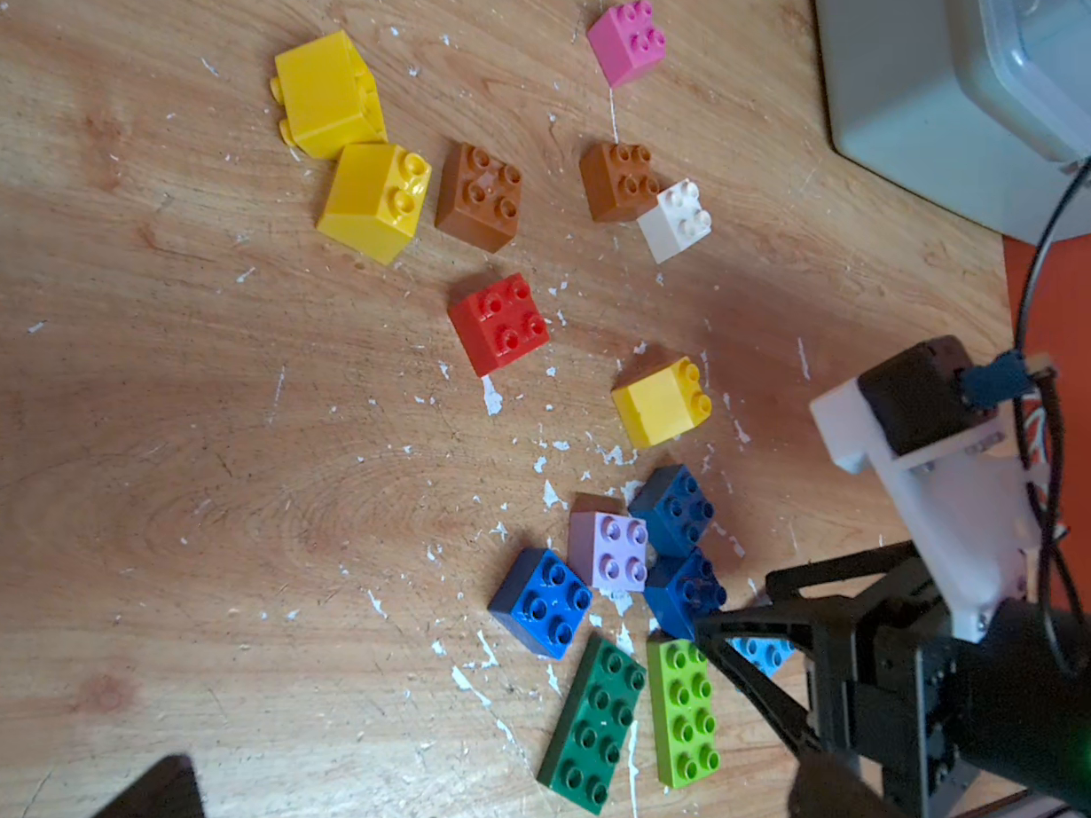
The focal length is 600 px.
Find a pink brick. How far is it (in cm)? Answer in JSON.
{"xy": [626, 43], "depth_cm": 32.5}
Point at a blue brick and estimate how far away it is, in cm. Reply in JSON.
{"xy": [544, 597], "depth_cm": 25.1}
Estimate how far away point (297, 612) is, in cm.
21.7
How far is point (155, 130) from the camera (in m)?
0.213
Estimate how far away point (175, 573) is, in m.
0.199
